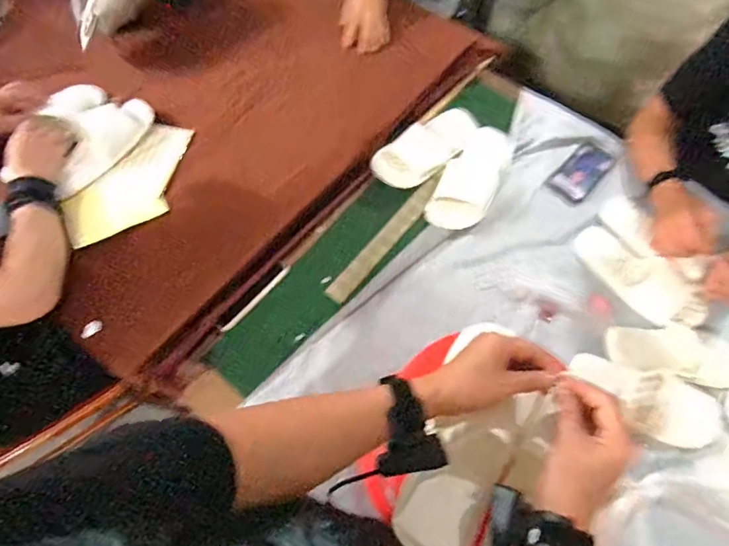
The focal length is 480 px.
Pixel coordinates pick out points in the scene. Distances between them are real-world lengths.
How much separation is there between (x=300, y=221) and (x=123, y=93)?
1.449 ft

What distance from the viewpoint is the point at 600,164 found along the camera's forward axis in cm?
99.8

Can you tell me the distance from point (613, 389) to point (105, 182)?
934mm

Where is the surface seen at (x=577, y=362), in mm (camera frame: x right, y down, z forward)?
(362, 152, 809)

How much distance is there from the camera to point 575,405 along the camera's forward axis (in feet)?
1.487

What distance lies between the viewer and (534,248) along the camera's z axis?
36.20 inches

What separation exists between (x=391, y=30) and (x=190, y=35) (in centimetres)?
42.7

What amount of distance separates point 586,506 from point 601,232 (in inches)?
25.27

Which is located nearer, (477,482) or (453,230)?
(477,482)

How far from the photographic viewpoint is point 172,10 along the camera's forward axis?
1000 millimetres

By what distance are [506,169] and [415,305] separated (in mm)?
357

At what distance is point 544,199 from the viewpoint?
38.08 inches

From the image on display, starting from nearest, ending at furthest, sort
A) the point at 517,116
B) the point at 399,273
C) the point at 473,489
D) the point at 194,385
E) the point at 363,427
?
the point at 363,427 → the point at 473,489 → the point at 194,385 → the point at 399,273 → the point at 517,116

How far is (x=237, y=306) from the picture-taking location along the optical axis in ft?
2.704

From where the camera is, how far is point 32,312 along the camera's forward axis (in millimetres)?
750

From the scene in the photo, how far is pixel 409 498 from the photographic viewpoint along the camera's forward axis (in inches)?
19.78

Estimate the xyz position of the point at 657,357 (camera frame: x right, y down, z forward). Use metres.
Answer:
(0.508, 0.148, 0.829)

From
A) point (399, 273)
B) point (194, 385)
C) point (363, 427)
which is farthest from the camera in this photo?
point (399, 273)

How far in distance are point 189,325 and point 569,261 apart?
27.26 inches

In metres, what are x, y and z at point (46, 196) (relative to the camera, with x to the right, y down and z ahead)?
(-0.559, -0.134, 0.840)

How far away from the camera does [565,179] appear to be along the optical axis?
0.986 m

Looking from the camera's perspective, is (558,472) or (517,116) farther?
(517,116)

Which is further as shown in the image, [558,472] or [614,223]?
[614,223]
